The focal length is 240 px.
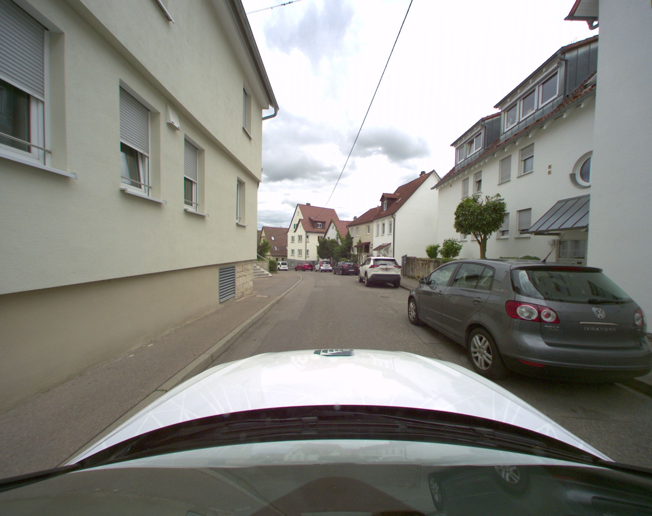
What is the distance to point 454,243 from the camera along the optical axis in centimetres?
1487

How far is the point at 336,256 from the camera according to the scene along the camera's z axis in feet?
116

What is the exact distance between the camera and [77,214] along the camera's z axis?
8.93 feet

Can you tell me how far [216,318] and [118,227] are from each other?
2.89 meters

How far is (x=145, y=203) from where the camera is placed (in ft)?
12.4

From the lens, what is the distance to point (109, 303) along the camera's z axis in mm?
3237

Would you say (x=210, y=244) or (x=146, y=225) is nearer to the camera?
(x=146, y=225)

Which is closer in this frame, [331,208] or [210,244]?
[210,244]

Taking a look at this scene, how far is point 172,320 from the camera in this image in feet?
14.9

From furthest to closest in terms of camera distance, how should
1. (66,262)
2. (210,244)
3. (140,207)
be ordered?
(210,244) > (140,207) > (66,262)

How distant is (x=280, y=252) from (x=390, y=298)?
50663 millimetres

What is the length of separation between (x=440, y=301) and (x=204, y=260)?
203 inches

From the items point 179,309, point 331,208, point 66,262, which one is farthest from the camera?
point 331,208

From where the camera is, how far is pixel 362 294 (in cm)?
1011

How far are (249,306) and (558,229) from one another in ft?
32.7

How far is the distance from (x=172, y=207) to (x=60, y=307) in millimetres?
2288

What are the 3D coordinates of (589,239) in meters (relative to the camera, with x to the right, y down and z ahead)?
(6.03, -0.40, 5.68)

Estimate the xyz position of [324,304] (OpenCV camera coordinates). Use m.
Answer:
(-0.20, 1.54, 7.87)

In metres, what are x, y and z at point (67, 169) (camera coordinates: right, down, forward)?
(-2.87, -0.94, 2.66)

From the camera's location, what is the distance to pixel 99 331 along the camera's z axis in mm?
3070

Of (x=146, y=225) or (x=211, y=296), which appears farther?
(x=211, y=296)

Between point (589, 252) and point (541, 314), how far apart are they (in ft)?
15.7

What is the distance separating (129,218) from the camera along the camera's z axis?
3.46 m
